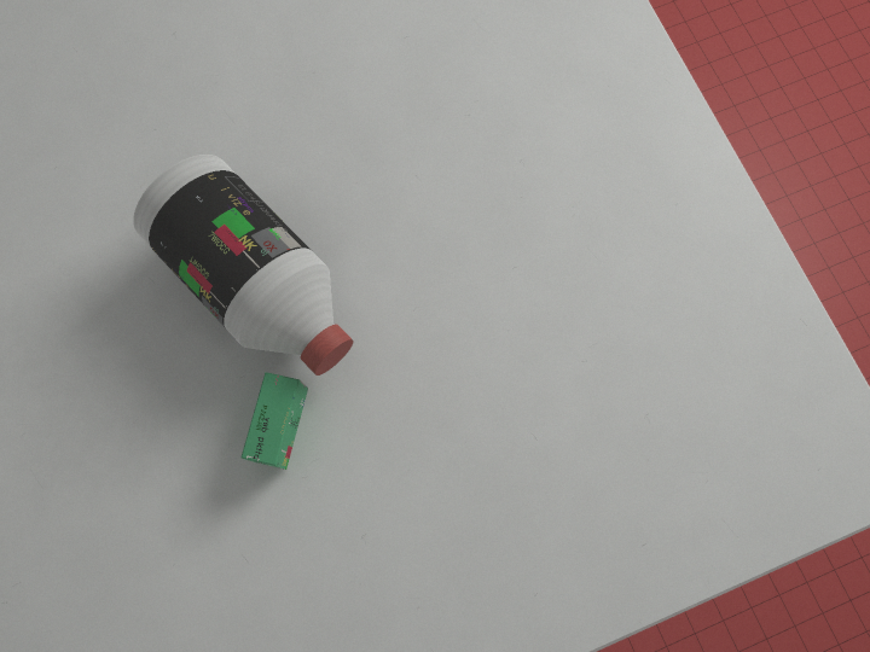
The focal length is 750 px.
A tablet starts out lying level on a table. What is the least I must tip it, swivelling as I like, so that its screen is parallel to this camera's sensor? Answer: 15 deg
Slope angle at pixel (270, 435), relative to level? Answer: 0 deg
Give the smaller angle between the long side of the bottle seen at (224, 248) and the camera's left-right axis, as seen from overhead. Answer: 46 deg
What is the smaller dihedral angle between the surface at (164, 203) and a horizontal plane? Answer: 18 deg
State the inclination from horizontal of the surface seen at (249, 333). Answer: 65 deg
